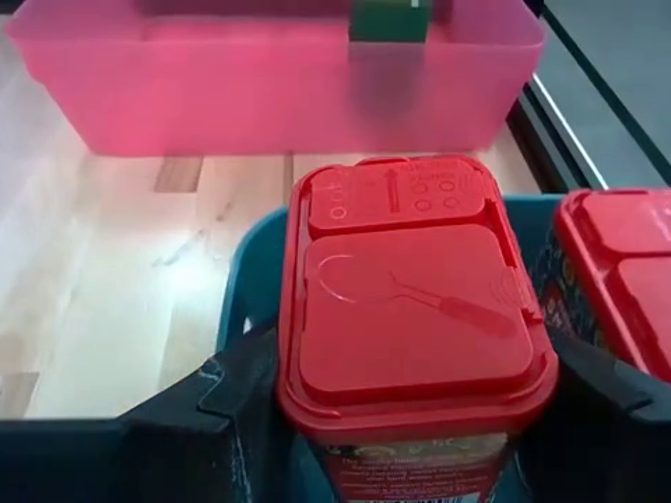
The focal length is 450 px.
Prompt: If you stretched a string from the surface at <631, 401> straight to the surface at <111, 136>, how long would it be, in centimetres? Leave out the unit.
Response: 25.8

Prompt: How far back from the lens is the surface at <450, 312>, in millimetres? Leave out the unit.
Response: 75

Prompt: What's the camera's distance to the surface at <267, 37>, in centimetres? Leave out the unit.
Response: 34.6

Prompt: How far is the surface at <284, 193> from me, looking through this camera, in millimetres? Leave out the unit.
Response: 241

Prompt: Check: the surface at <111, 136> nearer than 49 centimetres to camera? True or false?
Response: True

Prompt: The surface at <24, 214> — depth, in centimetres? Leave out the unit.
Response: 22.7

